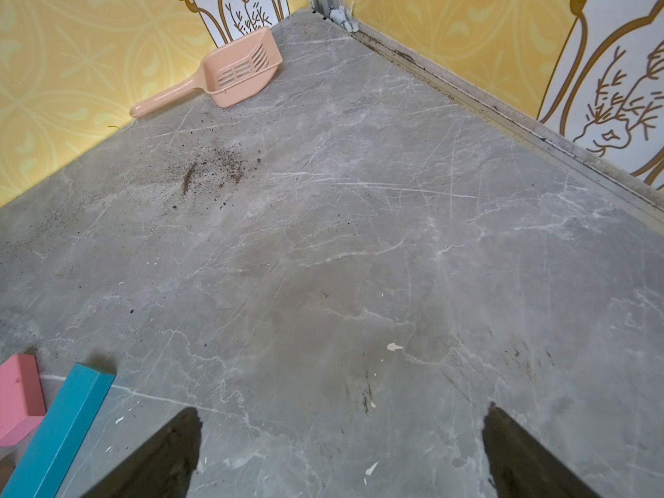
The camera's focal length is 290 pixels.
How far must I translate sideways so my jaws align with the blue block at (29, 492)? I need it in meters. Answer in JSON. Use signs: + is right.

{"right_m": -0.21}

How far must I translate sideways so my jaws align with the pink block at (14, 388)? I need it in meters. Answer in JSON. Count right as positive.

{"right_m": -0.26}

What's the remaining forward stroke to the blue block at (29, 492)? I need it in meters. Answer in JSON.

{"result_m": 0.05}

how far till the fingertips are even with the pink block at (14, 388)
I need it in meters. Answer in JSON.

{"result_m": 0.10}

